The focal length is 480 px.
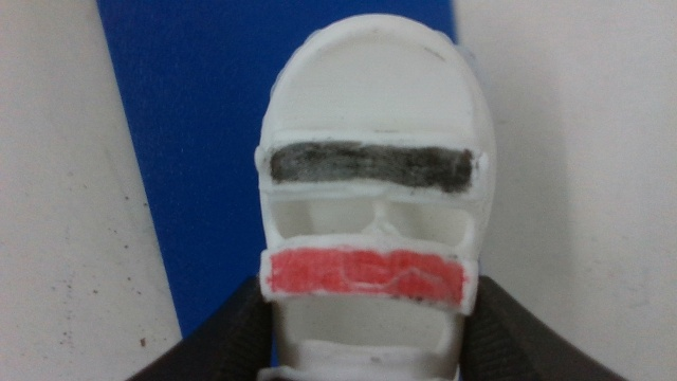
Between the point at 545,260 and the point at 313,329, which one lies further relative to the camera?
the point at 545,260

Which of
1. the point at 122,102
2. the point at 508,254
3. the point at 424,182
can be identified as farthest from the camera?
the point at 508,254

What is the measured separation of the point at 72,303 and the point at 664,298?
8.63 inches

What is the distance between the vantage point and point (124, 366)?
0.555ft

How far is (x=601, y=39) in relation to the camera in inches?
6.52

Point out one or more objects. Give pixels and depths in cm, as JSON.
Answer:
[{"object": "mat", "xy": [190, 138], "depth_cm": 15.6}, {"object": "red strap", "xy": [364, 272], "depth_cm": 9.2}]

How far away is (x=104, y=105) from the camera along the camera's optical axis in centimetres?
15.2

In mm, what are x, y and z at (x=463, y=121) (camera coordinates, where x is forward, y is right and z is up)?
(97, 27, 15)

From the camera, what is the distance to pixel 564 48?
16.5 centimetres

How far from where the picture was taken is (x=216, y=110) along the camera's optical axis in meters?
0.155

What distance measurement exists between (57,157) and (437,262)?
0.413 ft

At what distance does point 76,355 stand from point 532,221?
0.168 m

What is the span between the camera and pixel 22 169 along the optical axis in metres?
0.153

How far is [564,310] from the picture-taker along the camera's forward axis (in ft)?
0.601

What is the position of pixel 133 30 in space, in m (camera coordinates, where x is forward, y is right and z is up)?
(0.149, -0.061, 0.050)

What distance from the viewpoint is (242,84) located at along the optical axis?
15.4 centimetres

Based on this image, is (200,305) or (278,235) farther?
(200,305)

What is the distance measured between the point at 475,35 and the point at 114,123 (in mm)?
121
